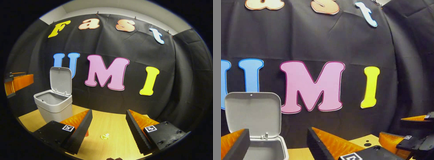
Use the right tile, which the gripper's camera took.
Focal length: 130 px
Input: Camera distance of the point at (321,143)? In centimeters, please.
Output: 11 centimeters.
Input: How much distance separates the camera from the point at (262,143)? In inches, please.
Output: 14 inches.
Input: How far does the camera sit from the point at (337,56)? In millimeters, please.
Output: 688 millimeters.
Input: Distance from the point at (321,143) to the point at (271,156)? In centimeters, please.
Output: 42 centimeters.
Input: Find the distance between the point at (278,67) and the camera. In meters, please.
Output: 0.57 meters.
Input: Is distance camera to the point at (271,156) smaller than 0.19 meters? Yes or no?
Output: No.
